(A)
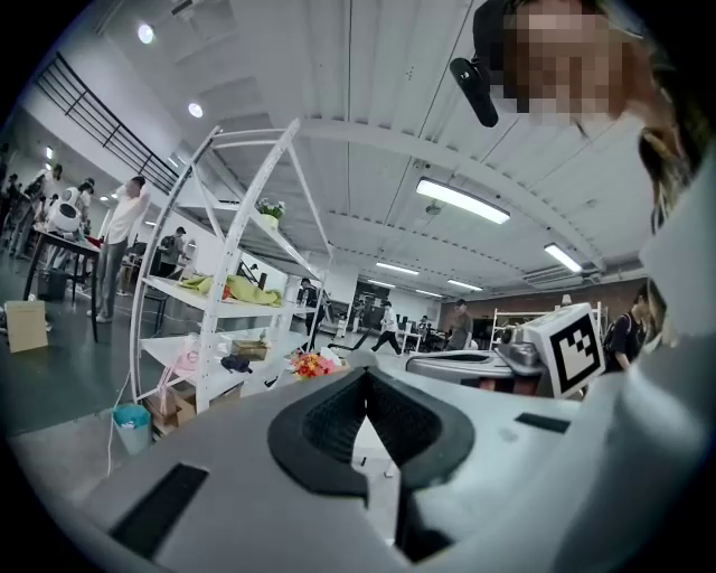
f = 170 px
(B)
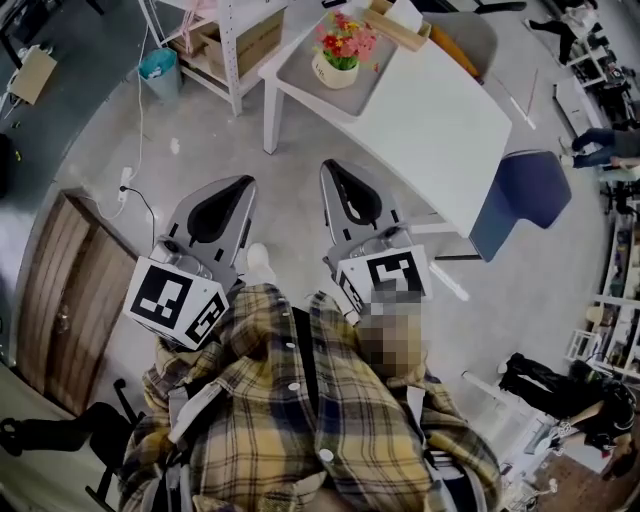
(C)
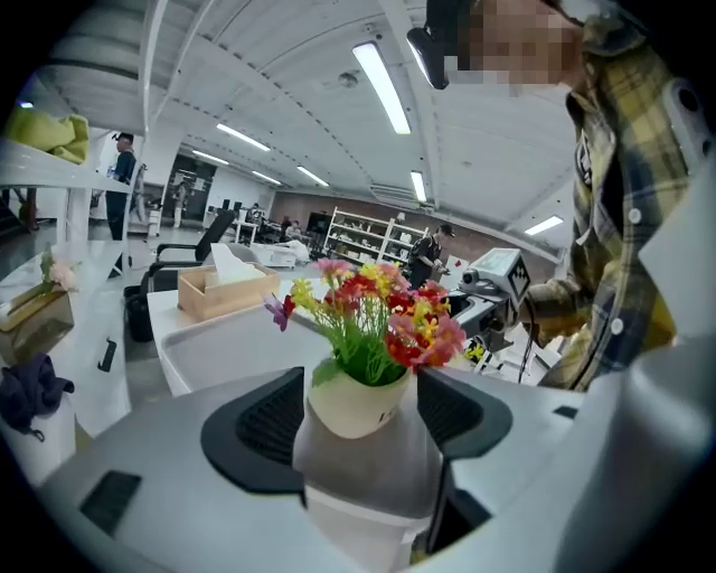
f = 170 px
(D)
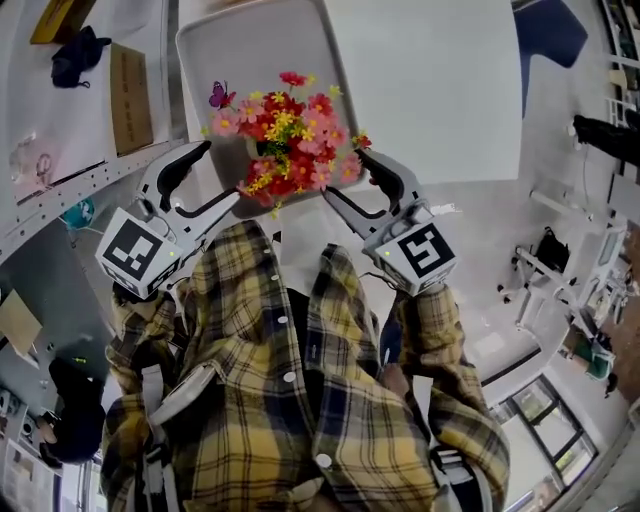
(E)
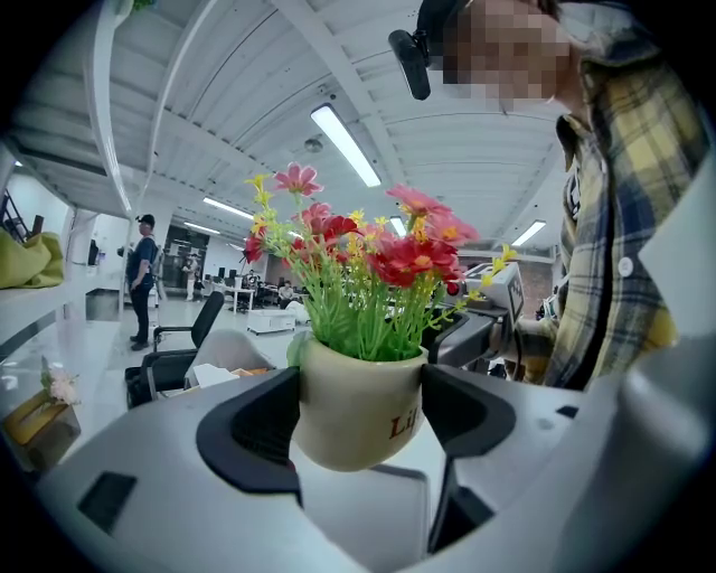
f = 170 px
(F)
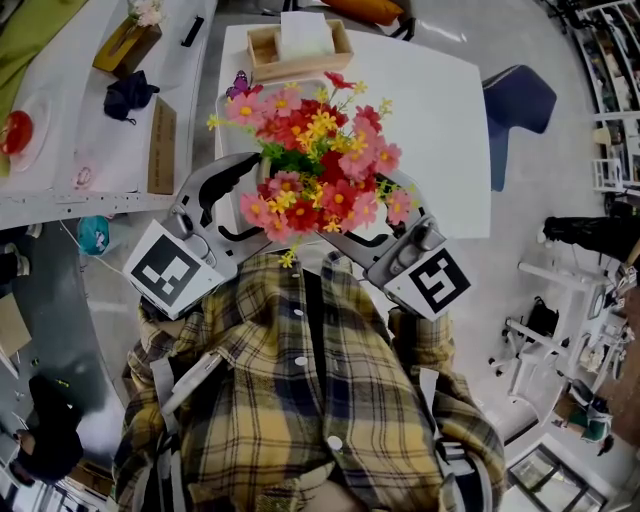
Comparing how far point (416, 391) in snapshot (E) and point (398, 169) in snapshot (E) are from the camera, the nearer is point (416, 391) in snapshot (E).
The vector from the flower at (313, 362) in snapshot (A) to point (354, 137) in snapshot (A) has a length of 1.91 metres.
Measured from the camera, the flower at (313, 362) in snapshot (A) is 0.49 metres away.
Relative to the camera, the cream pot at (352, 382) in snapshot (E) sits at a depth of 0.07 metres.
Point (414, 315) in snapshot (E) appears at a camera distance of 0.09 metres.
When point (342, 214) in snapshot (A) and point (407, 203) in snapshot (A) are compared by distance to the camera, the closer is point (407, 203) in snapshot (A).
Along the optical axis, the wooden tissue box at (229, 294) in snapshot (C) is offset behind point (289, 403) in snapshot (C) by 0.23 metres.
